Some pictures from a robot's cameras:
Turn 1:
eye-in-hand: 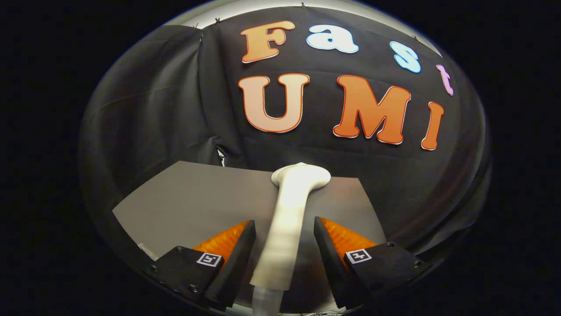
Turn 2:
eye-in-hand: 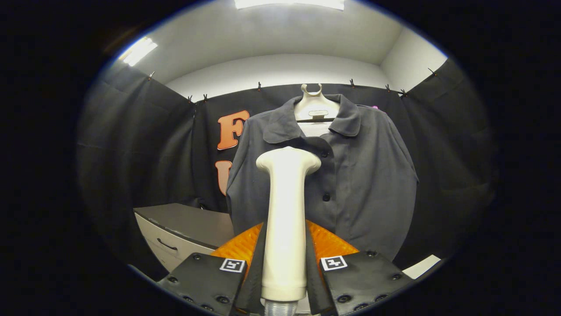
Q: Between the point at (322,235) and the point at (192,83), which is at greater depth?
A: point at (192,83)
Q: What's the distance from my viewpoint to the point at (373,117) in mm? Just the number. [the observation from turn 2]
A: 305
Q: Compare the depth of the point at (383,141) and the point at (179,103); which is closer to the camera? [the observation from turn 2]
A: point at (383,141)
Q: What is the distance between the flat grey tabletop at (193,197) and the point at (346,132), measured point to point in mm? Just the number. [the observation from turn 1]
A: 634
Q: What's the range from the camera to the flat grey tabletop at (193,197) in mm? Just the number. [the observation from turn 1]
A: 206
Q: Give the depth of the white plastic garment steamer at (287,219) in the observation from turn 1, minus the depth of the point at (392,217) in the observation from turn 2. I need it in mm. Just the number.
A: -76
